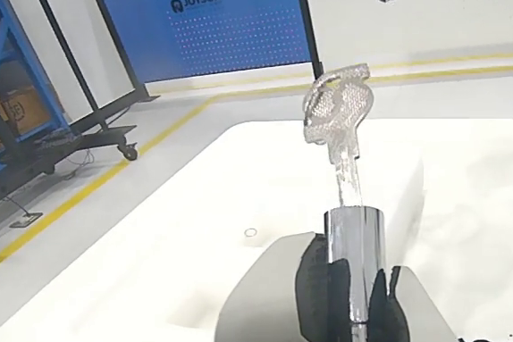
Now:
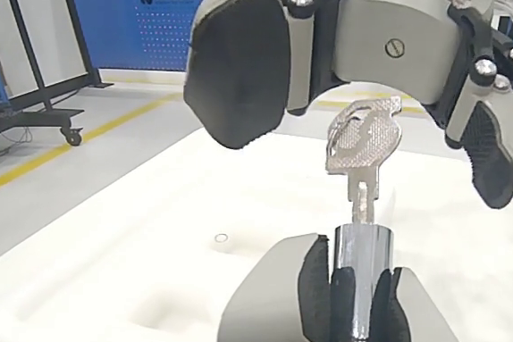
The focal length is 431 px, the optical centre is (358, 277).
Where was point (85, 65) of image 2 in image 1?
[132, 82]
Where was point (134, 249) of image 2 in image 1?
[171, 253]
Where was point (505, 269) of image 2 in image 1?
out of view
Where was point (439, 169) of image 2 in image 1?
[472, 132]
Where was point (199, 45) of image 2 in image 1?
moved
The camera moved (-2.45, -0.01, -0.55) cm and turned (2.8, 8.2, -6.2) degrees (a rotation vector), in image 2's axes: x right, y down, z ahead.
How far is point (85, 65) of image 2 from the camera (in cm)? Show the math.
Same point in image 1: (132, 82)
Lens distortion: too large to triangulate
Estimated depth ≈ 323.2 cm
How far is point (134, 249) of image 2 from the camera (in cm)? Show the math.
Same point in image 1: (171, 253)
Lens distortion: small
With the camera's turn undone = (171, 253) rotated by (-2.8, -8.2, 6.2) degrees = (96, 248)
Disparity in x = 96 - 134 = -38 px
Pixels from centre = 96 - 358 = -262 px
Depth = (focal length · move right - pixels from centre · move ahead) / disparity = (431 · (-2.45) - (-262) · (-0.55)) / (-38) = (-1055.95 - 144.1) / (-38) = -1200.05 / (-38) = 31.6 cm
